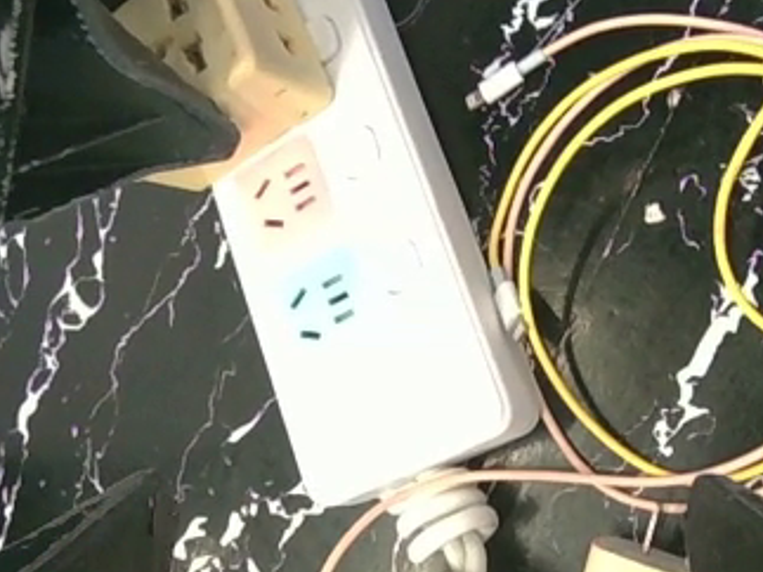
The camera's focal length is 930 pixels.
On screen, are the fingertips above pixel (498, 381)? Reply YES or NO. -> NO
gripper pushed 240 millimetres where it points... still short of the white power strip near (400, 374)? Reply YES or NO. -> NO
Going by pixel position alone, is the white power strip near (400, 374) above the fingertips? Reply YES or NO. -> YES
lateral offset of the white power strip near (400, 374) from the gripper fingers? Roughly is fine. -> left 10 millimetres
